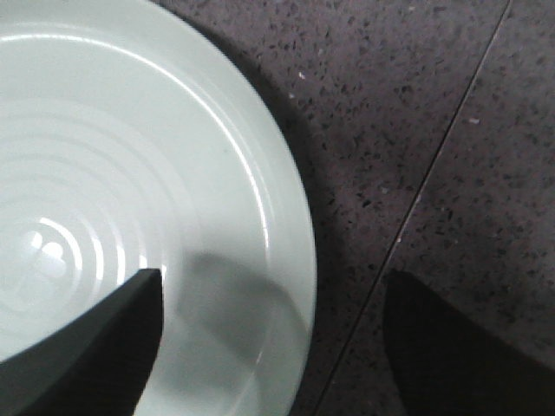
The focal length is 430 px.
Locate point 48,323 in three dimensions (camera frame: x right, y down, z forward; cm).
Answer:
(-8.0, 4.6, 15.2)

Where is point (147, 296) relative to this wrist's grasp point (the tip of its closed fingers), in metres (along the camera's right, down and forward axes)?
(-0.030, -0.005, -0.019)

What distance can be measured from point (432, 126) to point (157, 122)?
10.1cm

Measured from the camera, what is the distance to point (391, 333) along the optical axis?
0.367 ft

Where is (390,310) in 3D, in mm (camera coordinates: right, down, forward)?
(30, 31, 112)

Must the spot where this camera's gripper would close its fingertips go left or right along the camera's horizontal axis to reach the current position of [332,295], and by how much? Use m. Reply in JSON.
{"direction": "right", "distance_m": 0.020}

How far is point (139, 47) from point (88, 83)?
0.077 feet

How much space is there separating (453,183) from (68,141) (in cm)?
14.1

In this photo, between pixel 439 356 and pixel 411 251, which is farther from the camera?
pixel 411 251

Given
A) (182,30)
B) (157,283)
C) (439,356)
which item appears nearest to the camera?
(439,356)

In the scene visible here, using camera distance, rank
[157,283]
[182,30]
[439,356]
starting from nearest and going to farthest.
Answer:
1. [439,356]
2. [157,283]
3. [182,30]

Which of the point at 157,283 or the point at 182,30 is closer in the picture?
the point at 157,283

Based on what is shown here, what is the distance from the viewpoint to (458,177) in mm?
159

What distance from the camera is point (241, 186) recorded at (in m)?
0.154

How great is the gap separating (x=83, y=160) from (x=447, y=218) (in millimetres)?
134

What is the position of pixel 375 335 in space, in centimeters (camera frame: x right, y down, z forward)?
(3.6, 5.1, 15.4)

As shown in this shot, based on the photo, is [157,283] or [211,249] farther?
[211,249]

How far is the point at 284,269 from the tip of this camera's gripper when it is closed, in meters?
0.029

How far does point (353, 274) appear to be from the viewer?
15.7 centimetres

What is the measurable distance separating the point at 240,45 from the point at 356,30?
4.4 centimetres

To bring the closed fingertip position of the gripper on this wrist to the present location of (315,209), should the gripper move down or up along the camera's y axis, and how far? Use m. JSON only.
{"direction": "up", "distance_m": 0.024}

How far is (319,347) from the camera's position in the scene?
15.4 cm

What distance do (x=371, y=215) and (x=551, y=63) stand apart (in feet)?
0.292

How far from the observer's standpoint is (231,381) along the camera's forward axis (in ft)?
0.499

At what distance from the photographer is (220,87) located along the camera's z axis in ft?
0.492

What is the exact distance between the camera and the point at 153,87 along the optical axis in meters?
0.156

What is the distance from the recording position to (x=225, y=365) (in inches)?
6.01
